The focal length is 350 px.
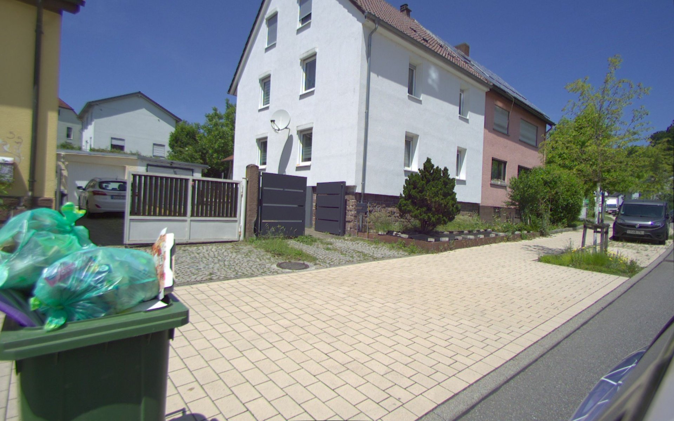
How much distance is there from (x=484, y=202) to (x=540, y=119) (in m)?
9.17

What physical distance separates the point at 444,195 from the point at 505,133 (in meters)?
10.3

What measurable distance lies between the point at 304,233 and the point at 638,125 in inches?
372

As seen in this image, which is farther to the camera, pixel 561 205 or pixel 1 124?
pixel 561 205

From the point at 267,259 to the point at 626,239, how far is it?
16.0 metres

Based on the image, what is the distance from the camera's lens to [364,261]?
7776 mm

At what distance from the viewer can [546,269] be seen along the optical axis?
7721 mm

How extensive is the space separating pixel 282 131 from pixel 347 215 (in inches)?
207

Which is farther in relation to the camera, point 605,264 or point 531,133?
point 531,133

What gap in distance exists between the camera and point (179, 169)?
804 inches

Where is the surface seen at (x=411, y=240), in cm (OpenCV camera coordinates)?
(224, 92, 992)

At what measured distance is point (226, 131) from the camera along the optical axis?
29.6 meters

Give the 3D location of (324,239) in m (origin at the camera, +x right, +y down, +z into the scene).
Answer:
(-0.25, 0.95, 10.44)

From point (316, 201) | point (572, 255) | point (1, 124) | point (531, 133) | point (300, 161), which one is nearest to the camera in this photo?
point (1, 124)

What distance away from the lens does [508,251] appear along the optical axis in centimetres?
1015

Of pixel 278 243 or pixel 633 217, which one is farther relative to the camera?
pixel 633 217

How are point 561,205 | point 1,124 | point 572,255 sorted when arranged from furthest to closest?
point 561,205 → point 572,255 → point 1,124

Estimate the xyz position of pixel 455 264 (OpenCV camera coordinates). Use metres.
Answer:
(2.76, 1.25, 7.83)

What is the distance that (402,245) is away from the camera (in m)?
10.00

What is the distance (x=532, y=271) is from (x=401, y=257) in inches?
110

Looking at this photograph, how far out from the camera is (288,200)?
32.9ft

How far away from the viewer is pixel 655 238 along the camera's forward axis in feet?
46.8

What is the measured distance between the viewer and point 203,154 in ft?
128
